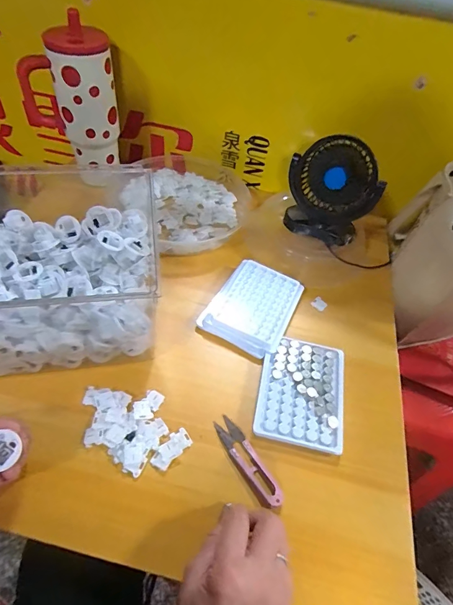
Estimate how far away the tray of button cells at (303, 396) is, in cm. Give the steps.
Edge pixels: (298, 340), (298, 446)
Real size ≈ 12.4 cm
Size in the image = 446 - 340 = 106 px
Focal length ≈ 370 px
Distance from the camera = focal length · real size / size in the image = 370 · 12.4 / 106 = 43.3 cm
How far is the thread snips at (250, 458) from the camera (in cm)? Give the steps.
Edge pixels: (216, 423), (276, 510)
Real size ≈ 11.0 cm
Size in the image = √((276 - 216)² + (510 - 423)²) = 106 px
Distance from the camera = focal length · real size / size in the image = 370 · 11.0 / 106 = 38.4 cm
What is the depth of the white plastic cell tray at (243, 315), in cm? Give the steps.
Edge pixels: (272, 269), (233, 345)
Real size ≈ 11.7 cm
Size in the image = √((272 - 233)² + (345 - 269)²) = 85 px
Distance from the camera = focal length · real size / size in the image = 370 · 11.7 / 85 = 50.9 cm
